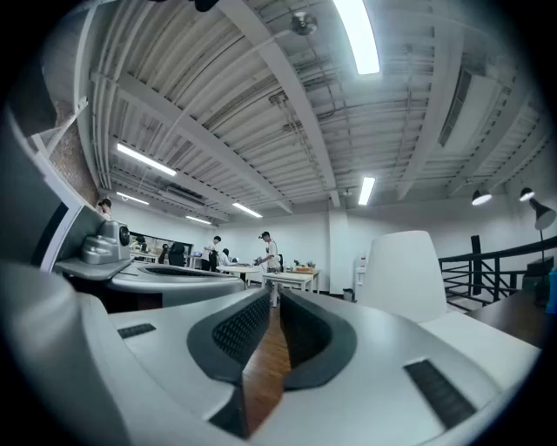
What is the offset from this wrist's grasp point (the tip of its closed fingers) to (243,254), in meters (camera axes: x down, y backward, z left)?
(1.206, -4.887, 1.353)

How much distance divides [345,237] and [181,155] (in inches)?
177.68

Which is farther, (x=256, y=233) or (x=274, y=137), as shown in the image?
(x=256, y=233)

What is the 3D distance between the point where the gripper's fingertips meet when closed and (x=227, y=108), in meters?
2.230

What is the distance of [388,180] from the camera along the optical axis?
8.765 feet

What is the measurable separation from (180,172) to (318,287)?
4.808m

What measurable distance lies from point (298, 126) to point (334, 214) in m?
2.682

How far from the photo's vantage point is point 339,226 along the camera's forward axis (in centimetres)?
354.8

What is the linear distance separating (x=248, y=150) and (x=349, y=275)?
3835 millimetres

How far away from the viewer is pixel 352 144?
1898 millimetres

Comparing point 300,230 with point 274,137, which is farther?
point 300,230

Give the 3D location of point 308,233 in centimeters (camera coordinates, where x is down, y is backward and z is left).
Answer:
(32.3, -409.0, -97.6)

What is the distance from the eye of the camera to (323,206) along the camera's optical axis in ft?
13.300

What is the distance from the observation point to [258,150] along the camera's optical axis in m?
2.249

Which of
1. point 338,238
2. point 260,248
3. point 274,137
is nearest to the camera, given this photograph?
point 274,137

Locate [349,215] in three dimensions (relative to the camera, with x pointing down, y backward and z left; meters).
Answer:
(-0.211, -3.530, -2.082)

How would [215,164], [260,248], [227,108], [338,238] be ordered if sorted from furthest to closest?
[260,248] > [338,238] > [215,164] > [227,108]

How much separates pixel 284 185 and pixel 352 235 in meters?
2.343

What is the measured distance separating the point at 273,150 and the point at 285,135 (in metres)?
0.406

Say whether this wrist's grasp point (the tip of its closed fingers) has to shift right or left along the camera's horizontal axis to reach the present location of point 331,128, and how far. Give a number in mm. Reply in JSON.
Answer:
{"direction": "right", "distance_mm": 827}

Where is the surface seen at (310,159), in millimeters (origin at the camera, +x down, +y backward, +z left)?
(-1232, -2379, -635)

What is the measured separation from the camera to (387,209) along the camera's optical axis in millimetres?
3051

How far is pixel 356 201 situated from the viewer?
3522mm

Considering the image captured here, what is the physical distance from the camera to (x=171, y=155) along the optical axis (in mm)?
2194

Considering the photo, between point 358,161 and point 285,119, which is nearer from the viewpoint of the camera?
point 285,119

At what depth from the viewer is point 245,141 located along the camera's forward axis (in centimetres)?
204.6

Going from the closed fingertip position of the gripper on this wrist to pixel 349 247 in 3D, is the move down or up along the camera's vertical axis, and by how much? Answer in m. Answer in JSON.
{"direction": "down", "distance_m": 0.634}
